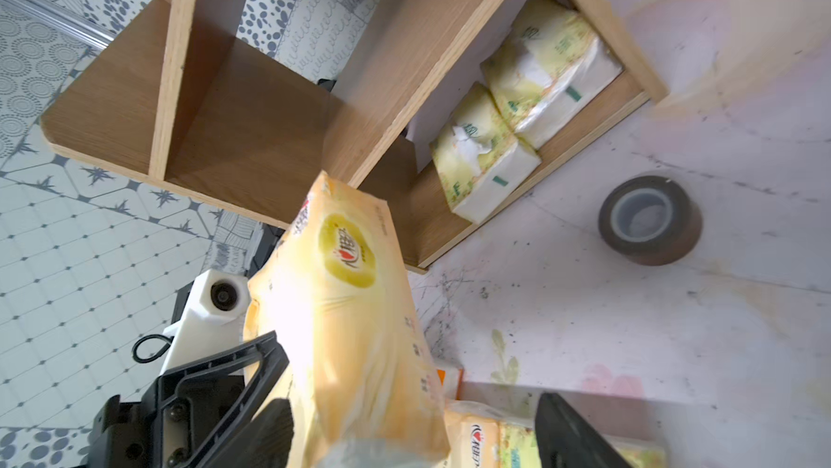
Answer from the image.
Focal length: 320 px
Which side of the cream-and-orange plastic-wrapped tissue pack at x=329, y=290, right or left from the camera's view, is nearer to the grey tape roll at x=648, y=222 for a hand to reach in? right
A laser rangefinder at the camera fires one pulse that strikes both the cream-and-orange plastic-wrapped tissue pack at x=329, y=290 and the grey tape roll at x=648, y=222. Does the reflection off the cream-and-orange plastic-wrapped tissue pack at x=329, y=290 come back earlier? yes
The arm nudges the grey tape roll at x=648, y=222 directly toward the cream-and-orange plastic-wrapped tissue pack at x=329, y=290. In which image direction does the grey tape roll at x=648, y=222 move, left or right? left
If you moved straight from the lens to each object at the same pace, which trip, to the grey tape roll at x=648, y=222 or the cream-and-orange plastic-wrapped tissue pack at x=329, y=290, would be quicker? the cream-and-orange plastic-wrapped tissue pack
